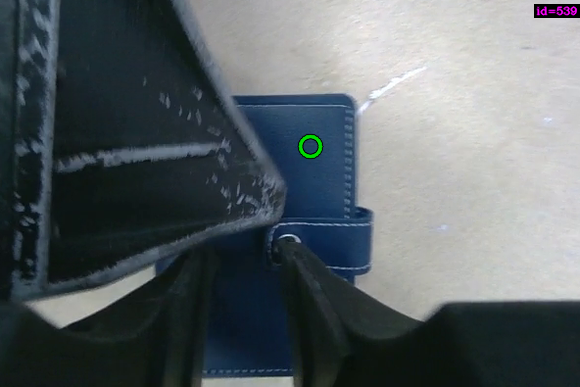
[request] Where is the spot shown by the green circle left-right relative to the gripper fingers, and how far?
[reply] About 2.3 centimeters to the right.
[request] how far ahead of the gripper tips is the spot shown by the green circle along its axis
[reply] About 3.0 centimeters, forward only.
